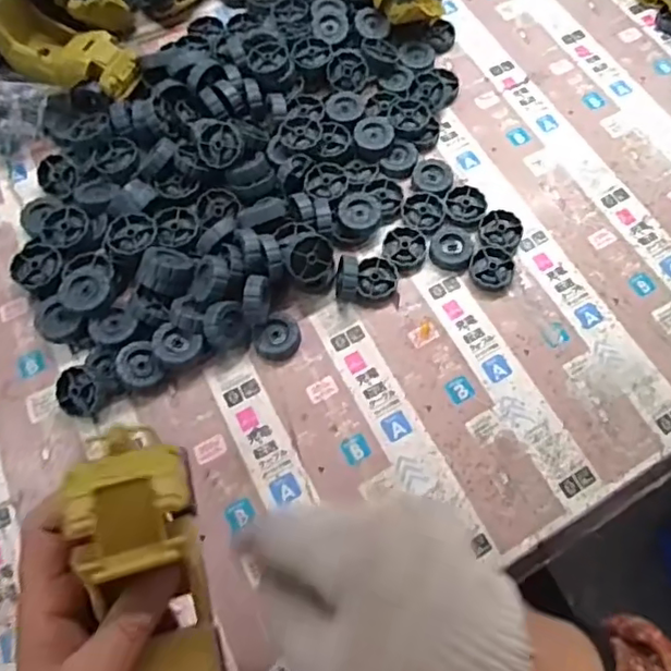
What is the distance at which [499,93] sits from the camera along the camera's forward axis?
0.599 meters

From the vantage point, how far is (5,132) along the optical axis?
579 mm

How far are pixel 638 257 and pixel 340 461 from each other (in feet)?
1.037

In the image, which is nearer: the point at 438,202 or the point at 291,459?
the point at 291,459

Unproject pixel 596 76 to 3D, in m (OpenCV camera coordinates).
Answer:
(0.274, -0.272, 0.600)

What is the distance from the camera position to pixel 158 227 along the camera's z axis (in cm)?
53.7

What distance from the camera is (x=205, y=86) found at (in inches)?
23.12

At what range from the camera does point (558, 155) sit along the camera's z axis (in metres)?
0.566

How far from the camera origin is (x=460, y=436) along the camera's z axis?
478mm

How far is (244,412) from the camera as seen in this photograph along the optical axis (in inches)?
19.75

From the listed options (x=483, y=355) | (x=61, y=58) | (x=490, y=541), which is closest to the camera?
(x=490, y=541)

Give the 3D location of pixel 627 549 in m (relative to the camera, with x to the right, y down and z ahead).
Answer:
(0.521, 0.379, 1.067)

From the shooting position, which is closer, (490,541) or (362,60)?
(490,541)

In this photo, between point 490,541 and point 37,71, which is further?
point 37,71

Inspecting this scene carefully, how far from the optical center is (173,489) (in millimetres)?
311

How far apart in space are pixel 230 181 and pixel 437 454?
0.299 meters

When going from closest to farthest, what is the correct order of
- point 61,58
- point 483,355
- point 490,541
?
point 490,541
point 483,355
point 61,58

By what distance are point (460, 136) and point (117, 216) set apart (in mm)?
325

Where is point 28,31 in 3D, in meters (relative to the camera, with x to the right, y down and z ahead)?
(-0.287, -0.289, 0.595)

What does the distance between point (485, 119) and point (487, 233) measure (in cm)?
14.0

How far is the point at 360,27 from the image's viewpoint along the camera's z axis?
0.612 metres

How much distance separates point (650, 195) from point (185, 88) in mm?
456

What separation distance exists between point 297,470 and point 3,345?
26.8 centimetres
